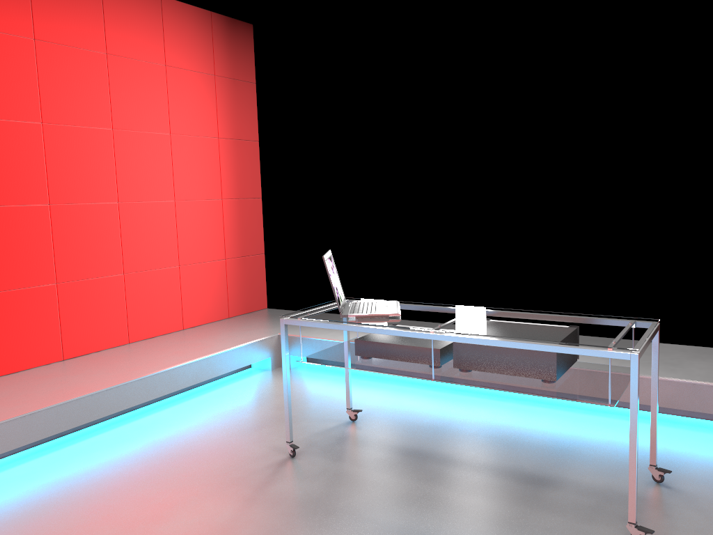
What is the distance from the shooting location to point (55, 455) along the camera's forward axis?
10.1ft

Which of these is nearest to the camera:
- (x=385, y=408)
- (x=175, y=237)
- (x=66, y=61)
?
(x=385, y=408)

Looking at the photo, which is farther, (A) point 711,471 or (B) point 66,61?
(B) point 66,61

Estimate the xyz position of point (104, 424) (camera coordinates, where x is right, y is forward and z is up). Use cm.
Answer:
(-143, 350, -89)

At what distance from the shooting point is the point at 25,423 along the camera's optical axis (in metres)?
2.97

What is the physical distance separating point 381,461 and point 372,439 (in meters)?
0.27

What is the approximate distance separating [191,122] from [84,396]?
2406 mm

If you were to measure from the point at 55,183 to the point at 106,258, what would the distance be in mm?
600

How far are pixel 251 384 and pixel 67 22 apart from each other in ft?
8.58

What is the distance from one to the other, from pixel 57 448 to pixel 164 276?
67.0 inches

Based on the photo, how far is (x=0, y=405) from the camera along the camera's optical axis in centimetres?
311

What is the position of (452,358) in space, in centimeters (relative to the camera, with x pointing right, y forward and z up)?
(43, 276, -41)

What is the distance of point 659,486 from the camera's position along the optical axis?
255 cm

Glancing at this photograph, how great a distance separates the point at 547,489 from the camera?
256cm

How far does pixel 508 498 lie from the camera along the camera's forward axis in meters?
2.49

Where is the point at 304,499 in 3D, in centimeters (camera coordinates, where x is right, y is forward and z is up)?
(-21, 255, -96)

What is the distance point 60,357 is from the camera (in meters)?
3.96

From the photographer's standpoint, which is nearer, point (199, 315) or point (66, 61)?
point (66, 61)

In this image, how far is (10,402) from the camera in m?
3.15

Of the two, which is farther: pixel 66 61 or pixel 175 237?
pixel 175 237

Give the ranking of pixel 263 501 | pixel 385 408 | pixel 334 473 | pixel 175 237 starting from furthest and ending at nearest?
pixel 175 237 > pixel 385 408 > pixel 334 473 > pixel 263 501

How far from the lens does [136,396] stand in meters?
3.50

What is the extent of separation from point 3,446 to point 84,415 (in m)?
0.42
